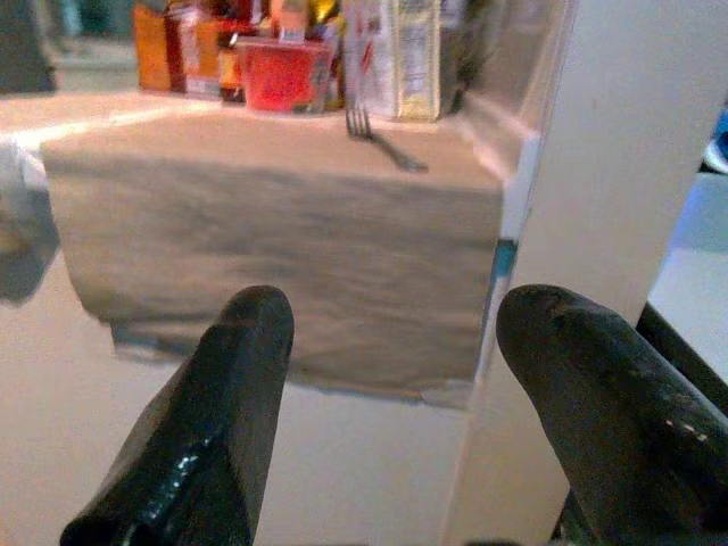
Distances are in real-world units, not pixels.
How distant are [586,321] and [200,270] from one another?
1.063 ft

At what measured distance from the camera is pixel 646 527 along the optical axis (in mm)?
62

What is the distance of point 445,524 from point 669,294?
1.005ft

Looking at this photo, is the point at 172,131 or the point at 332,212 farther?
the point at 172,131

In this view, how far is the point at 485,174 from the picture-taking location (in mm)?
322

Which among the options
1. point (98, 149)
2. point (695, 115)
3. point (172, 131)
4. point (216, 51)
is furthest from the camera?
point (216, 51)

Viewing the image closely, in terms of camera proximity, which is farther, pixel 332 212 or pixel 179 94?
pixel 179 94

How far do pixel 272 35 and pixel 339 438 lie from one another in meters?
0.514

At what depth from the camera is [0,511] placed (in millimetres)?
588

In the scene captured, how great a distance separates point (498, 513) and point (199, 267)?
358mm

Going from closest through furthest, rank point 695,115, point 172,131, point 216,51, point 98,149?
point 695,115
point 98,149
point 172,131
point 216,51

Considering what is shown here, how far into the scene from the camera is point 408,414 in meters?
0.406

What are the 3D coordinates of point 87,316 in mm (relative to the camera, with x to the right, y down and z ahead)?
(-251, 45, 413)

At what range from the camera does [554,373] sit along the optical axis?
0.266 feet

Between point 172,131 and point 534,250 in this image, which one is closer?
point 534,250

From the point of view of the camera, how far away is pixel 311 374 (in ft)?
1.308

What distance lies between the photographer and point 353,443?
0.432 metres

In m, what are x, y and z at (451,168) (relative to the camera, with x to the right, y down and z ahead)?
(0.064, -0.072, 0.334)

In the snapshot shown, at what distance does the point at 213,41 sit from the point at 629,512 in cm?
78.5

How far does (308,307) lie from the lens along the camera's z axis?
361 mm

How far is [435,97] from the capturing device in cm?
63.2

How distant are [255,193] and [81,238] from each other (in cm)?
14.8

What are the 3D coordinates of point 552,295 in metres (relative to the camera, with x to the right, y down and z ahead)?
(0.037, 0.006, 0.089)
